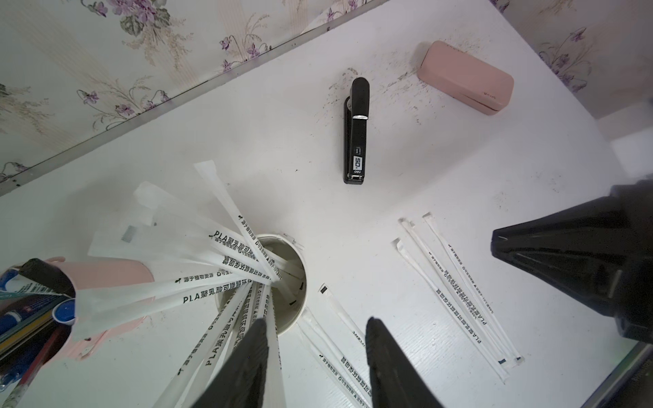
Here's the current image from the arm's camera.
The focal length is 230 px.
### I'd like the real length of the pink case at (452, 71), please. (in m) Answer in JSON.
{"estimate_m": 0.163}

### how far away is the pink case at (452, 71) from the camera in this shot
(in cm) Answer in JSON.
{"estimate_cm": 40.7}

